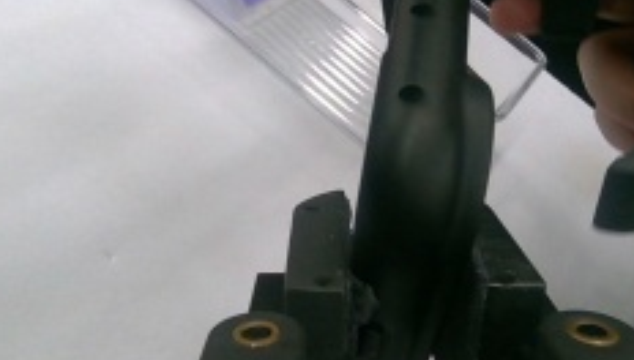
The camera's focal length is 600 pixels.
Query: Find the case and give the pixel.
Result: <422, 165>
